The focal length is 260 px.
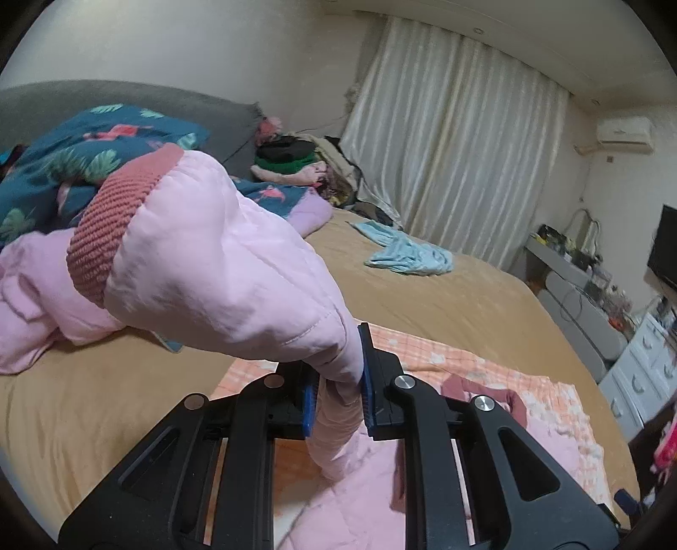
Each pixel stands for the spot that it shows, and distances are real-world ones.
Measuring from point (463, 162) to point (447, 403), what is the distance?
8.904ft

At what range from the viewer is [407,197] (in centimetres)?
249.8

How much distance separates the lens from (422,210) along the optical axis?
2.530 metres

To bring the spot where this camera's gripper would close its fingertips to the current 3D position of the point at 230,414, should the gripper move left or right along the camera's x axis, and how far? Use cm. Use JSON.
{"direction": "left", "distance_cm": 3.3}

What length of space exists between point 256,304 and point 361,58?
307.7 cm

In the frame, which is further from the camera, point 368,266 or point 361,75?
point 361,75

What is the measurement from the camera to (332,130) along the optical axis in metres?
2.440

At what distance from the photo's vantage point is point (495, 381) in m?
0.538

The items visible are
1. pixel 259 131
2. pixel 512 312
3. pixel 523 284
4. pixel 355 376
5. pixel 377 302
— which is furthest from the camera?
pixel 259 131

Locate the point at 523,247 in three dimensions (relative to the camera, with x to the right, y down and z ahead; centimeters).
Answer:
(205.6, -24.2, 236.7)

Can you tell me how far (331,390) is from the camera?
0.310ft

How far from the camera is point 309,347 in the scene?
69 millimetres

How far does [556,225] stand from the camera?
2.199 metres

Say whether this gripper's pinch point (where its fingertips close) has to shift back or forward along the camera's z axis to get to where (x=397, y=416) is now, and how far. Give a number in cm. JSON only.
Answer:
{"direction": "back", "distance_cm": 6.1}

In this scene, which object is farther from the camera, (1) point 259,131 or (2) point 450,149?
(2) point 450,149

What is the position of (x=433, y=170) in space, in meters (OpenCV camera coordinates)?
(0.936, -0.977, 2.319)

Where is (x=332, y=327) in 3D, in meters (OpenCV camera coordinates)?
(-0.002, 0.016, 0.072)

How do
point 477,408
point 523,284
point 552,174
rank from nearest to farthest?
point 477,408 → point 523,284 → point 552,174

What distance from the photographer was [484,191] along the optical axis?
2.278 meters

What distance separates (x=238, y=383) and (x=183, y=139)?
0.597 meters

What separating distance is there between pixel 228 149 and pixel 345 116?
146.2 centimetres

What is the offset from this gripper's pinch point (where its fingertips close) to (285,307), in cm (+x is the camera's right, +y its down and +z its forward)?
(-1.3, -2.5, -6.6)

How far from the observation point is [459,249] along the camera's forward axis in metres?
2.577

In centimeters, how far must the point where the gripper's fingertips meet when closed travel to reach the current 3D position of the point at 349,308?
60.1

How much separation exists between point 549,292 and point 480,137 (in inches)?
63.65

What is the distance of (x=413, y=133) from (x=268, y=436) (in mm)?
2684

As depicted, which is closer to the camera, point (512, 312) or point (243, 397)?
point (243, 397)
